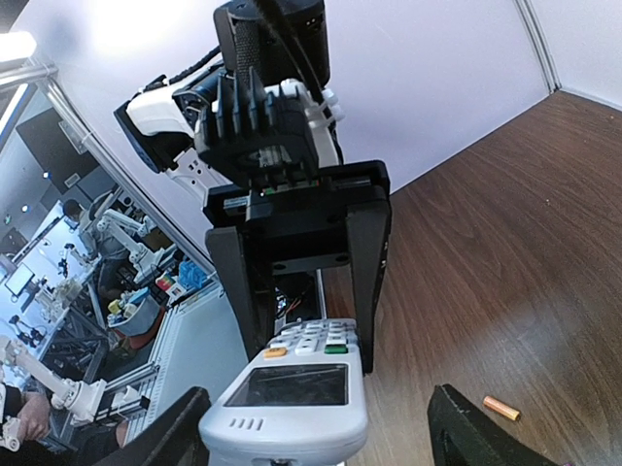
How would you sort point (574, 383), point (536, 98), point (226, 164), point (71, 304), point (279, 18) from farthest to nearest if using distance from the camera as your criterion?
point (71, 304) > point (536, 98) > point (574, 383) > point (279, 18) > point (226, 164)

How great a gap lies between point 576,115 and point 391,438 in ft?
2.222

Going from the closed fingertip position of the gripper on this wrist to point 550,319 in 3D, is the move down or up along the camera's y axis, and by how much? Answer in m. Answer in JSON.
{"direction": "down", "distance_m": 0.048}

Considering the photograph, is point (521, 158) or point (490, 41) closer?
point (521, 158)

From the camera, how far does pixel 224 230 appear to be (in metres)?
0.159

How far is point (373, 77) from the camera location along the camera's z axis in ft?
2.052

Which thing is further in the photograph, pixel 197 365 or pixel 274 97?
pixel 197 365

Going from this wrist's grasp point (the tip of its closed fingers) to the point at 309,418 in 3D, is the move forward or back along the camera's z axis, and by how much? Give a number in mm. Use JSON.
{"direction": "back", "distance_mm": 19}

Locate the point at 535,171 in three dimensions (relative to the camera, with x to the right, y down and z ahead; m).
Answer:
(0.383, -0.104, 0.482)

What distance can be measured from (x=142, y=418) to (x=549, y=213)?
917 millimetres

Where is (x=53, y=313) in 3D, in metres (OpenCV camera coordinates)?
(-2.533, 0.795, 2.426)

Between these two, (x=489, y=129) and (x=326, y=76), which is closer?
(x=326, y=76)

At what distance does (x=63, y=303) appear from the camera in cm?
259.3

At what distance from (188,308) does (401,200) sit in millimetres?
662

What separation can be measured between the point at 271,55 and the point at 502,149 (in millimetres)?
582

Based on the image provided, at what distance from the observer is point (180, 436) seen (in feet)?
0.223

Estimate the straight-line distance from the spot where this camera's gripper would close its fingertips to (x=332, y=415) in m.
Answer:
0.020

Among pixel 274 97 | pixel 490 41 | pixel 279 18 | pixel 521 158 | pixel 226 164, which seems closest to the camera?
pixel 274 97

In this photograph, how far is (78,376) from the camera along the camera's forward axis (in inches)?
101.30

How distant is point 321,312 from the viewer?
22.23 inches

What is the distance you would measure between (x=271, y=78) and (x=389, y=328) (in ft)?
1.254

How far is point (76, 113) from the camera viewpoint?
1.971 feet

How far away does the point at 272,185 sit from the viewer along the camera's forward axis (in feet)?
0.511

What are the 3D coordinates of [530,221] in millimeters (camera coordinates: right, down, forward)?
(321, -14, 422)

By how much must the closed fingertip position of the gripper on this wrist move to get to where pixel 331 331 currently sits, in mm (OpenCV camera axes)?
(6, -9, 53)

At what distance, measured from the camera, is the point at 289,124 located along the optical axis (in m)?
0.096

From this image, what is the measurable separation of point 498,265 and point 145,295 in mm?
1855
